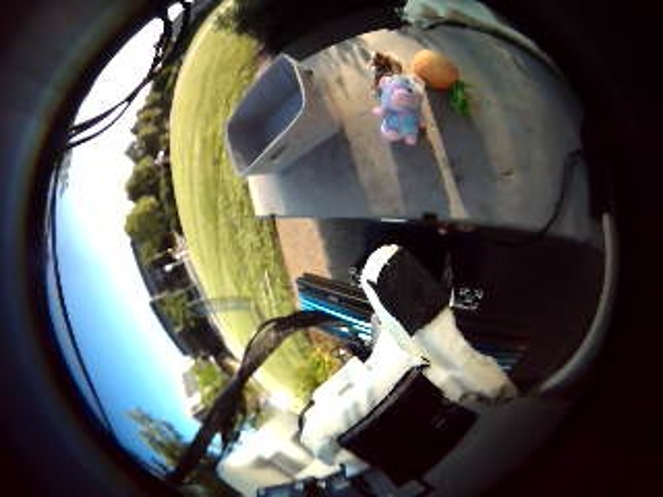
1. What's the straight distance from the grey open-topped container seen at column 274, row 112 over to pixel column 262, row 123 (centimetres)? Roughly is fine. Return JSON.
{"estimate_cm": 7}
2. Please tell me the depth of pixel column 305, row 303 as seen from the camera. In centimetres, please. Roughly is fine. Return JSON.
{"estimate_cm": 45}
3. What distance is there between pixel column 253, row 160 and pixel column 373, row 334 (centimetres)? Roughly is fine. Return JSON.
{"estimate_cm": 67}
